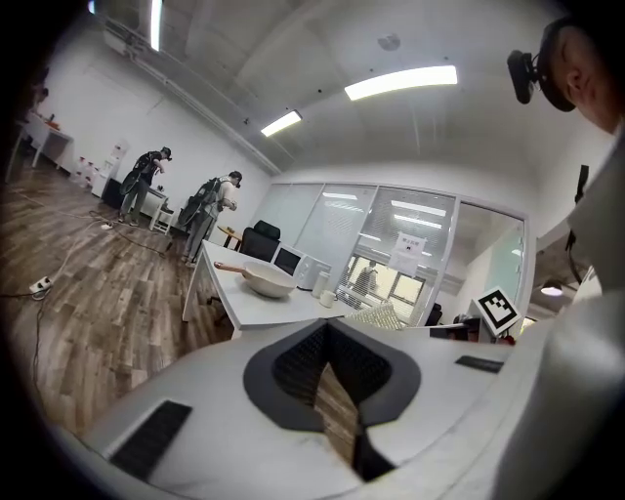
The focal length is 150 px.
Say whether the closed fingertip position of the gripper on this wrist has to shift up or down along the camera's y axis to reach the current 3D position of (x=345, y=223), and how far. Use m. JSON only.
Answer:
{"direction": "up", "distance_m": 0.399}

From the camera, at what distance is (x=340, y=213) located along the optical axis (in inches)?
93.83

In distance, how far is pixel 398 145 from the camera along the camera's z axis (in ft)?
7.423

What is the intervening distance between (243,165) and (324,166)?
2378 mm

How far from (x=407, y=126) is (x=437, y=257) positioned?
2.412 metres

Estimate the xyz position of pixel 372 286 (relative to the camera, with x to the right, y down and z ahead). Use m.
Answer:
(0.602, 0.508, 1.716)

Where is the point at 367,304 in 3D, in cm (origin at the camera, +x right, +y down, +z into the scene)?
(53.5, 71.3, 166.5)

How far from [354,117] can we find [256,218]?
11.316ft

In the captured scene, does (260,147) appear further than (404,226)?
Yes

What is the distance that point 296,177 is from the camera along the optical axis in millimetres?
3547

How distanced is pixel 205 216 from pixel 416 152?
368.0 centimetres

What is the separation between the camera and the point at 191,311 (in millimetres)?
1133

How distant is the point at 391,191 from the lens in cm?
202.0

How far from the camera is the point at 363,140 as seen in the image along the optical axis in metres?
2.790

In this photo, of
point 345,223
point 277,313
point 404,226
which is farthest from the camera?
point 345,223

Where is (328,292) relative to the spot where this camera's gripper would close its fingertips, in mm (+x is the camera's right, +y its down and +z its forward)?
(29, 271, 868)

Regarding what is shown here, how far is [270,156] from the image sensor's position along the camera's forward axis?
3.680 m

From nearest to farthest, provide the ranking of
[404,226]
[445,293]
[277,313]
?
[277,313] < [404,226] < [445,293]

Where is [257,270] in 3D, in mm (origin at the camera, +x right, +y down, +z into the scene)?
(-393, 154, 826)

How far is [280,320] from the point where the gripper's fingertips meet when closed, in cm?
49.3

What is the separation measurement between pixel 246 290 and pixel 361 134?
3509 millimetres

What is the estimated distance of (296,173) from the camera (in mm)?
3645

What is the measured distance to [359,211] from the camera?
218.9cm

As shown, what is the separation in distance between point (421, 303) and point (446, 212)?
114.8 centimetres

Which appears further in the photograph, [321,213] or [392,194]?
[321,213]

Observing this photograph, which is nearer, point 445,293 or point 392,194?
point 392,194

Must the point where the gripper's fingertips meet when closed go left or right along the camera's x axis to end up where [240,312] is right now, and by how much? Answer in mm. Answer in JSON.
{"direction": "left", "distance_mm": 282}
